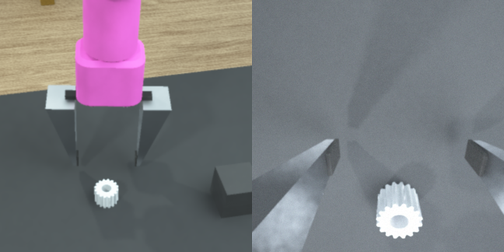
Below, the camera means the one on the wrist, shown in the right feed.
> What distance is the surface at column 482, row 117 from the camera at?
Roughly 0.098 m
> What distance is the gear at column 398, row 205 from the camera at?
Roughly 0.101 m
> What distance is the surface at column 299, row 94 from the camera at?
Roughly 0.099 m
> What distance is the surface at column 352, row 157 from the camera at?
Roughly 0.112 m
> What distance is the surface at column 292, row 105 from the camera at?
Roughly 0.102 m
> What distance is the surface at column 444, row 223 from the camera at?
Roughly 0.128 m
